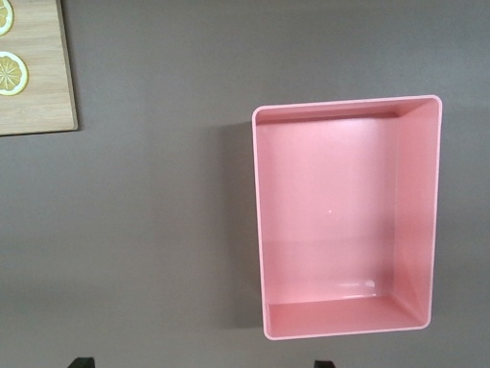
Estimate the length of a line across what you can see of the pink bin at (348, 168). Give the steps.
Real span ≈ 25.2 cm
Edge pixels: (258, 222), (435, 212)
Span in pixels = √((435 − 258)² + (222 − 212)²) = 177 px
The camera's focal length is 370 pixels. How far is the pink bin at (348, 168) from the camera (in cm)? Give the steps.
Distance = focal length × real span ÷ span in pixels = 370 × 25.2 ÷ 177 = 52.7 cm
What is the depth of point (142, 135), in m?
0.56
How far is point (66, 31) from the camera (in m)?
0.53
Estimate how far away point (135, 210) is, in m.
0.59
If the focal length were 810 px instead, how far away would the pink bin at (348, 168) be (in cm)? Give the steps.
Distance = focal length × real span ÷ span in pixels = 810 × 25.2 ÷ 177 = 115.3 cm
